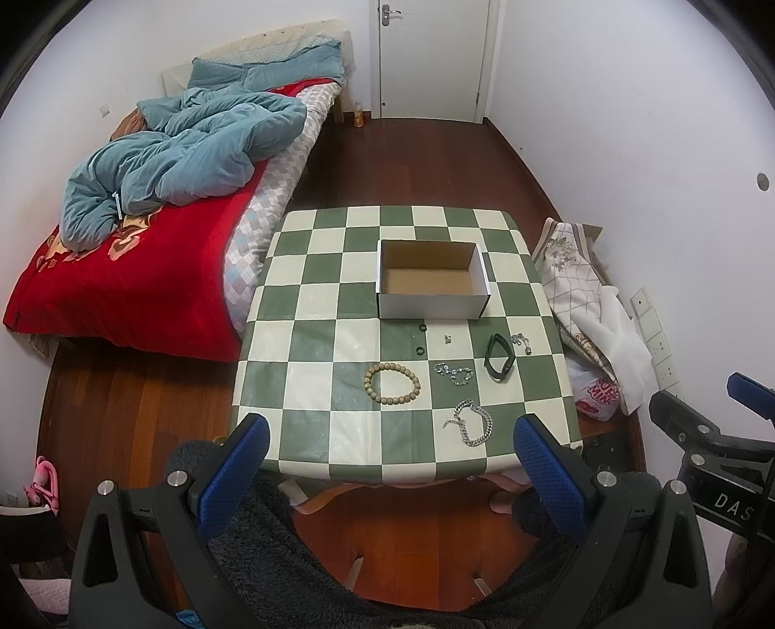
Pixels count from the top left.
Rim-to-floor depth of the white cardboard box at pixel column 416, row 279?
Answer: around 2.7 inches
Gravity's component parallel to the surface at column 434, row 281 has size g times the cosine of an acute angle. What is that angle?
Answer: around 89 degrees
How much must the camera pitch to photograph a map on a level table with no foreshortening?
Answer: around 33 degrees
